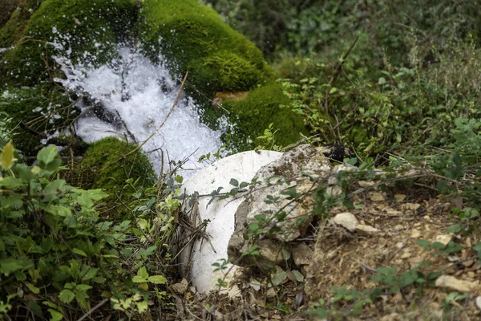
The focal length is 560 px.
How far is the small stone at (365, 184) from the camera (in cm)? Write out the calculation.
Opposite edges: (358, 183), (374, 183)
True span ≈ 7.4 cm
Span in the image = 374 - 358 = 16 px
Distance = focal length * true span / span in the image = 560 * 7.4 / 16 = 259.0 cm
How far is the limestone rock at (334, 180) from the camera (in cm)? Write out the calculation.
Opposite edges: (349, 164), (328, 195)
True span ≈ 17.1 cm
Span in the image = sqrt((349 - 328)^2 + (195 - 164)^2) = 37 px
Distance = focal length * true span / span in the image = 560 * 17.1 / 37 = 258.8 cm
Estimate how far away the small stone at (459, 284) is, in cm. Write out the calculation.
Opposite edges: (435, 279), (477, 288)
True span ≈ 16.0 cm
Span in the image = sqrt((477 - 435)^2 + (288 - 279)^2) = 43 px
Distance = focal length * true span / span in the image = 560 * 16.0 / 43 = 208.4 cm
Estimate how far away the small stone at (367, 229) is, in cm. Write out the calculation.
Opposite edges: (355, 227), (379, 232)
True span ≈ 10.7 cm
Span in the image = sqrt((379 - 355)^2 + (232 - 227)^2) = 25 px
Distance = focal length * true span / span in the image = 560 * 10.7 / 25 = 239.7 cm
